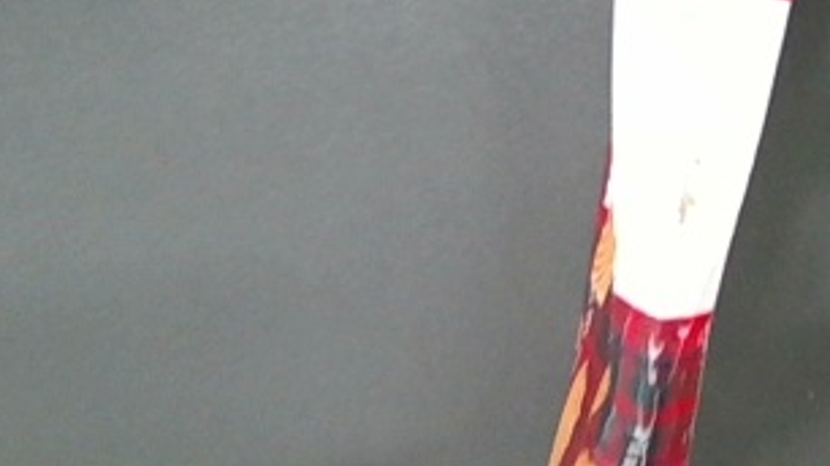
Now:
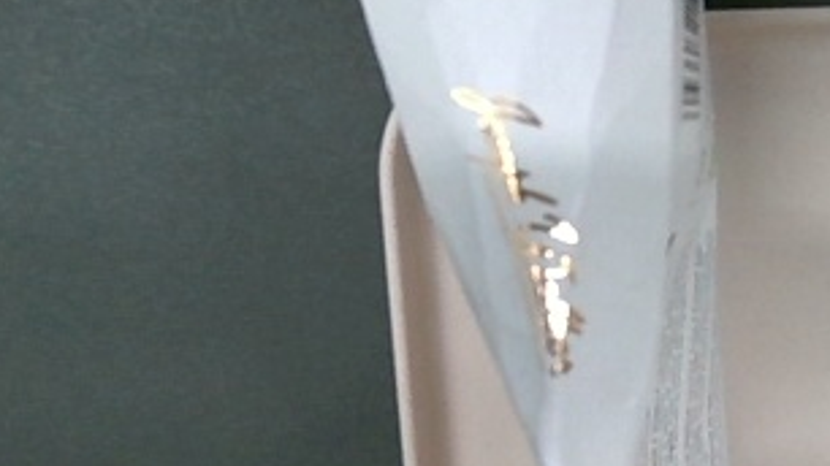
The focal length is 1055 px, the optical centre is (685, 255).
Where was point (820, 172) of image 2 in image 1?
out of view
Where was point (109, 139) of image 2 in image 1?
out of view
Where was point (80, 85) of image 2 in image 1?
out of view
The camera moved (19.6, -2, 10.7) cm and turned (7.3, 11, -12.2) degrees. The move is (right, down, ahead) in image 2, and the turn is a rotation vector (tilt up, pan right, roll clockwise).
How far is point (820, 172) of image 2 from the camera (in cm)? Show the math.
Same point in image 1: out of view, so can't triangulate
Depth ≈ 25.3 cm
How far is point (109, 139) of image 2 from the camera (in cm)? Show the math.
Same point in image 1: out of view, so can't triangulate
Depth ≈ 23.6 cm
